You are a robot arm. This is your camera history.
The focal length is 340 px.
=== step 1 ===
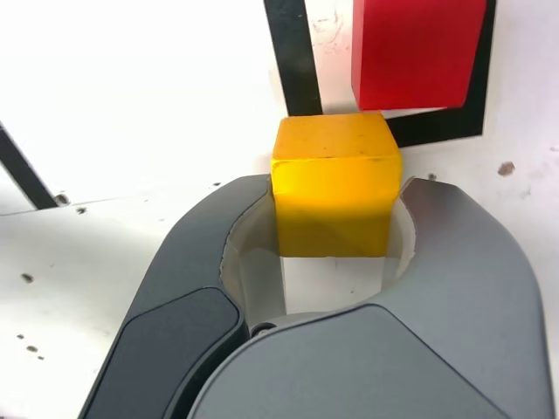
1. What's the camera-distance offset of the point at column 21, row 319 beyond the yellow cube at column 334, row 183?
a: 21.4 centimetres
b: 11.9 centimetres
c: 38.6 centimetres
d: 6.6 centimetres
a
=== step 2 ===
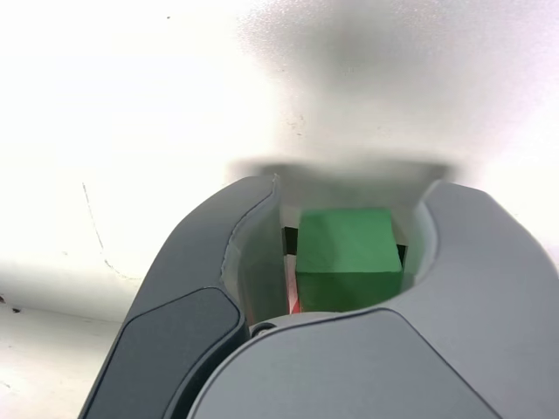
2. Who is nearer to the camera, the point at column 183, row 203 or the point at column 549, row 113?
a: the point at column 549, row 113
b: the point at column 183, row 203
a
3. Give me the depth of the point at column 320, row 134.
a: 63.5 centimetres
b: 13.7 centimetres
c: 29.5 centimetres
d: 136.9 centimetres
b
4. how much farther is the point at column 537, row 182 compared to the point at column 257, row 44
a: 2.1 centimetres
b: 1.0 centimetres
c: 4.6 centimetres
a
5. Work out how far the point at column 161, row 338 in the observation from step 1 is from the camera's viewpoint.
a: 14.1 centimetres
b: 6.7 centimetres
b
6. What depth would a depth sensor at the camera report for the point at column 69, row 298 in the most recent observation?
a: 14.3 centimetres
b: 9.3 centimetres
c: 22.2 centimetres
c
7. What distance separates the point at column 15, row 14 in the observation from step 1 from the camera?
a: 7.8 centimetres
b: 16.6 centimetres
b
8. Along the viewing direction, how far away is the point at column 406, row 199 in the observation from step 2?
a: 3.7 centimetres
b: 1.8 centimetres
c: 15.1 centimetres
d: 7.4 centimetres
c
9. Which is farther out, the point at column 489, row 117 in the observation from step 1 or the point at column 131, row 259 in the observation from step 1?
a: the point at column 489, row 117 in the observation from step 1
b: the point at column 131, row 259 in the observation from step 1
b
